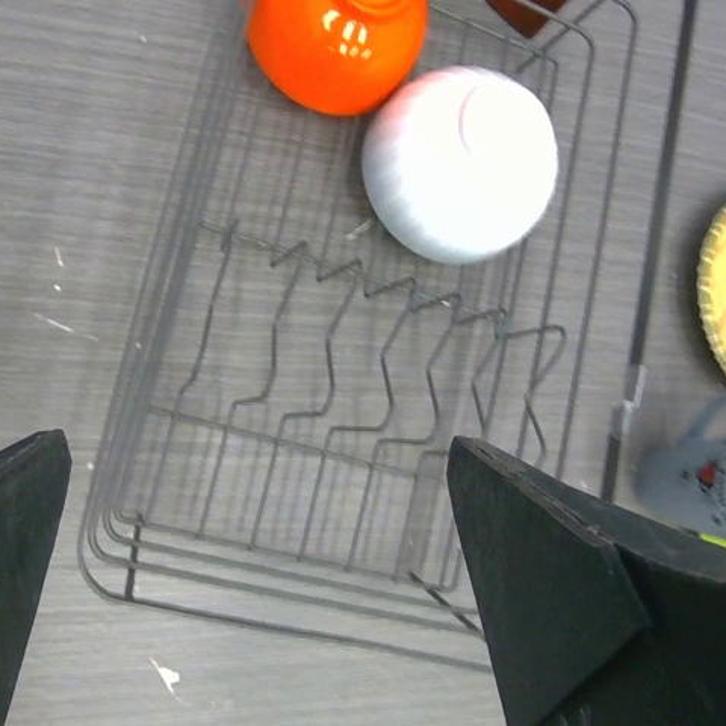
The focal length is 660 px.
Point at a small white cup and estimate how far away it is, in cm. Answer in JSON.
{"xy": [462, 139], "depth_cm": 34.8}
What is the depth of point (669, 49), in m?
0.50
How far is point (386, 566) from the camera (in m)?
0.41
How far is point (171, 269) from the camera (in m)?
0.39
